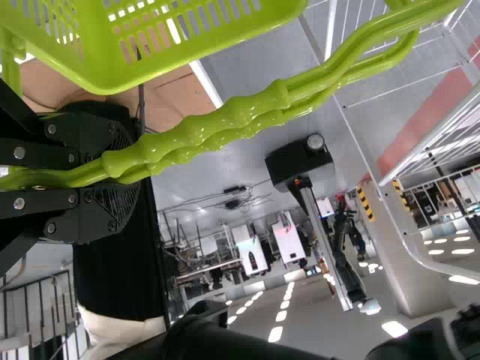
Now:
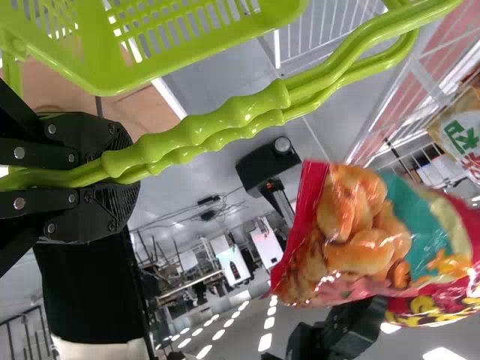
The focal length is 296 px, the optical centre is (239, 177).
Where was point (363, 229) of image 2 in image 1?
moved
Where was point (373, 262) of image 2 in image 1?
moved
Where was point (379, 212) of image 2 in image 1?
moved
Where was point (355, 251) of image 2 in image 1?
moved
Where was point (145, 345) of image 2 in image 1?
[164, 325]
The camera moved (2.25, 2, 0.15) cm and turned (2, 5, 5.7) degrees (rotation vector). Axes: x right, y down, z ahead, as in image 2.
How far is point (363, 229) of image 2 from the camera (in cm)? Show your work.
In image 1: it moved, so can't triangulate
Depth by eye: about 21.1 cm
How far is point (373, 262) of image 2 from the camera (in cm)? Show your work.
In image 1: it moved, so can't triangulate
Depth by eye: about 20.8 cm
